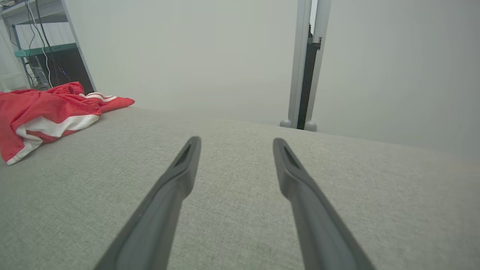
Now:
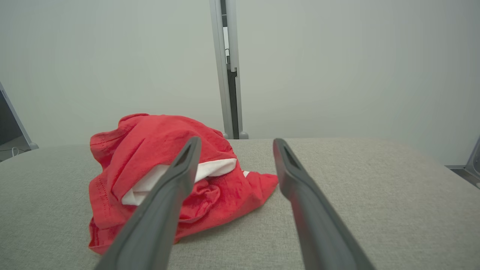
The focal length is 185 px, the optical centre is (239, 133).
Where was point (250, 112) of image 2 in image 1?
[326, 98]
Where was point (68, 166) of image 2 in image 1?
[118, 130]
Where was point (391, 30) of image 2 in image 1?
out of view
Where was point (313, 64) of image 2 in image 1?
[439, 42]
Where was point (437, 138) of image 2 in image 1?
out of view
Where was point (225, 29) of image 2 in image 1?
out of view
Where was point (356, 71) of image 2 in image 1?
out of view
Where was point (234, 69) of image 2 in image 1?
[318, 40]
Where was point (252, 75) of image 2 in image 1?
[340, 50]
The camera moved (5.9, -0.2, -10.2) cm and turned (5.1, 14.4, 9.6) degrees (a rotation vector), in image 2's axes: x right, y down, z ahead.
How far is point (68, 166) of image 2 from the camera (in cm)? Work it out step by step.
Same point in image 1: (118, 130)
Lens distortion: too large to triangulate
Depth ≈ 37.9 cm
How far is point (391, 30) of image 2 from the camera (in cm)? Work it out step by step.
Same point in image 1: out of view, so can't triangulate
Depth ≈ 55.8 cm
